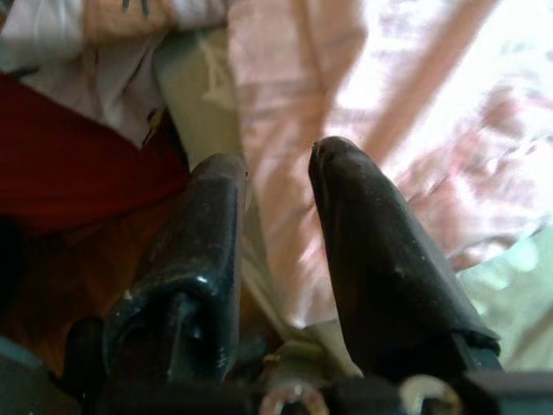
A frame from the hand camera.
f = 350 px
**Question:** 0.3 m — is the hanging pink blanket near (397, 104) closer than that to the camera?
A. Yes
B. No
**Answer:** A

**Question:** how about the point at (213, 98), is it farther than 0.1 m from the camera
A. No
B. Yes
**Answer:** B

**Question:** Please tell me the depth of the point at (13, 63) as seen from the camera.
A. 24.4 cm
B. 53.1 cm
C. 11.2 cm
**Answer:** A

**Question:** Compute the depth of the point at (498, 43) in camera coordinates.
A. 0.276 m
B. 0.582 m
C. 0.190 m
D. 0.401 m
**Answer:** C

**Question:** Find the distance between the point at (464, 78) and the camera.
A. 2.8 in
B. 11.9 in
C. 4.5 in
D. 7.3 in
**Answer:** D

